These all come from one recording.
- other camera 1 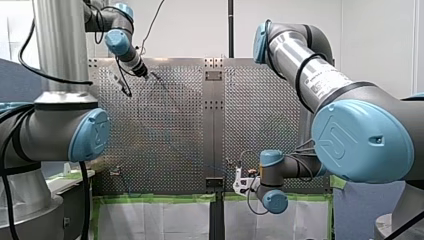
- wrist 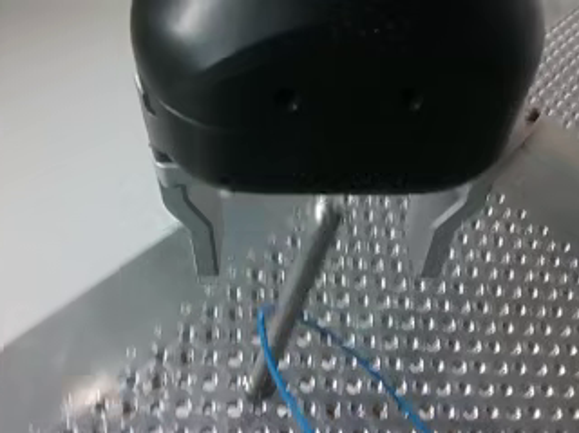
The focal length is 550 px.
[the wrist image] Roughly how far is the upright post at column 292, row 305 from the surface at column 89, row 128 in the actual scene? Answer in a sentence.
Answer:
The distance separating the upright post at column 292, row 305 and the surface at column 89, row 128 is roughly 9.9 inches.
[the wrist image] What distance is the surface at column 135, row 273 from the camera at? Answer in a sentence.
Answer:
The distance between the camera and the surface at column 135, row 273 comes out to 13.4 inches.
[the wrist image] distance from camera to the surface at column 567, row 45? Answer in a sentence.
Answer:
The surface at column 567, row 45 sits 24.0 inches from the camera.
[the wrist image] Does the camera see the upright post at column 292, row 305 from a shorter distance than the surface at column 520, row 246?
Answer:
yes
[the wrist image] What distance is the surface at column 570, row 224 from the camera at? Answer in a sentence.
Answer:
The estimated depth of the surface at column 570, row 224 from the camera is 17.5 inches.
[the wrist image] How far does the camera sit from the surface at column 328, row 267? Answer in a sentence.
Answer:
Measured from the camera, the surface at column 328, row 267 is 14.7 inches away.
